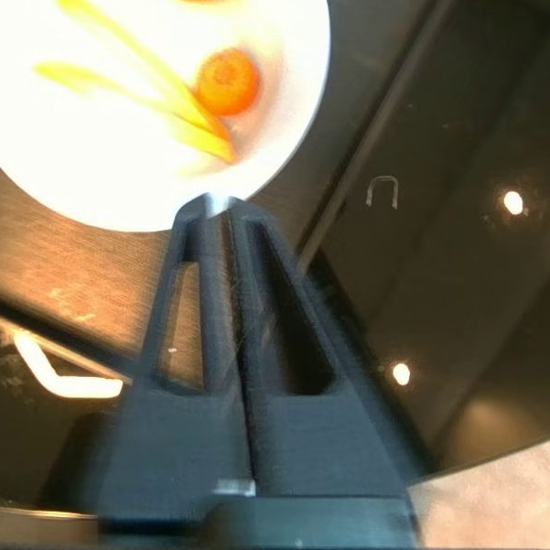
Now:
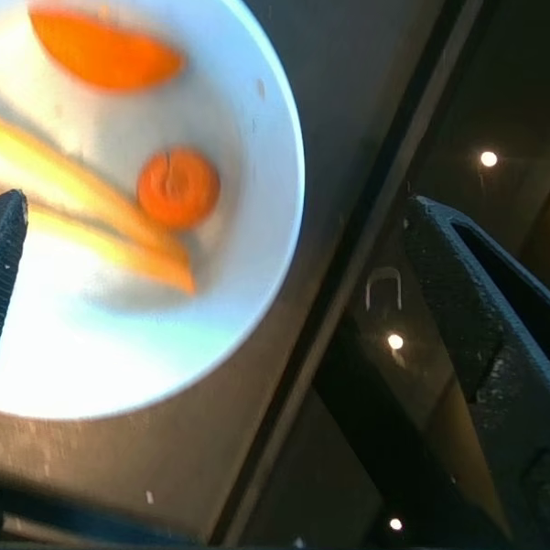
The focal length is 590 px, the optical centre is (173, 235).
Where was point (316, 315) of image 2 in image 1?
[324, 202]
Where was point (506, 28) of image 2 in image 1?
out of view
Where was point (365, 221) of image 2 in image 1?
[372, 127]
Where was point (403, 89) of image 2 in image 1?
[412, 25]
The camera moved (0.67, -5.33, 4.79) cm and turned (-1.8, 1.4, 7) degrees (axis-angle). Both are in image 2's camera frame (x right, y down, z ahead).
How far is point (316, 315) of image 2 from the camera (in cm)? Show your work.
In image 1: (324, 202)
Lens distortion: small
With the camera's turn undone = (324, 202) rotated by (1.8, -1.4, -7) degrees = (303, 166)
Disparity in y = 166 − 315 = -149 px
Pixels from centre = 166 − 235 = -69 px
Depth = (focal length × move down − pixels from centre × move ahead) ÷ disparity = (590 × (-5.33) − (-69) × 4.79) ÷ (-149) = (-3144.7 − (-330.51)) ÷ (-149) = -2814.19 ÷ (-149) = 18.9 cm
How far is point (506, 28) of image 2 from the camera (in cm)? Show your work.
In image 1: out of view, so can't triangulate
Depth by eye ≈ 17.0 cm
